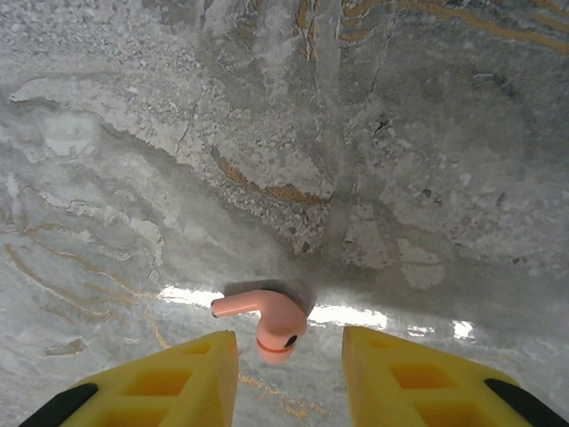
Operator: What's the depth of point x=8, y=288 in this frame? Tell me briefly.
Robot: The depth is 14.9 cm.
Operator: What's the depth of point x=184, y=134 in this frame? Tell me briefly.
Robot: 11.0 cm or so.
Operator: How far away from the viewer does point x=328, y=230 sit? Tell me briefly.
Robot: I'd say 10.6 cm.
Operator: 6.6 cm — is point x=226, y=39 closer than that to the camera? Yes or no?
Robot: No
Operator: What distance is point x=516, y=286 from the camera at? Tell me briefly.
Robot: 9.6 cm.
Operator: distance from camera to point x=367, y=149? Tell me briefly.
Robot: Estimated at 9.7 cm.
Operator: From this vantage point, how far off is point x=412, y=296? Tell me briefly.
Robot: The depth is 10.4 cm.
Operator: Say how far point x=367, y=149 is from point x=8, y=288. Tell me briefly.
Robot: Straight line: 16.0 cm.
